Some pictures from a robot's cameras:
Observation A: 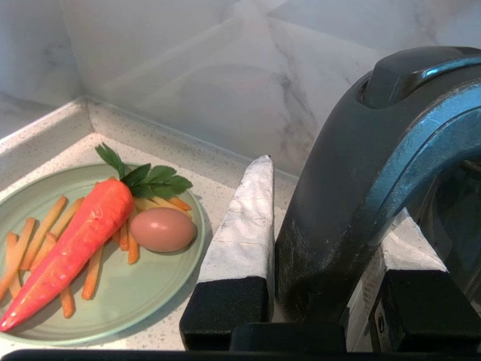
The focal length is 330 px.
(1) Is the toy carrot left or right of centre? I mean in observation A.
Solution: left
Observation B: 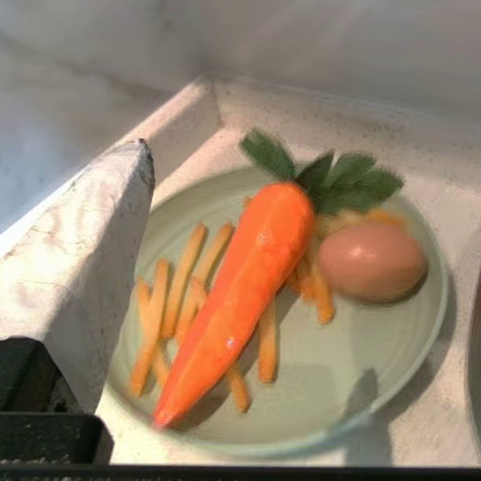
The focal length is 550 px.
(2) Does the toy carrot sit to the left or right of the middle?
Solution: right
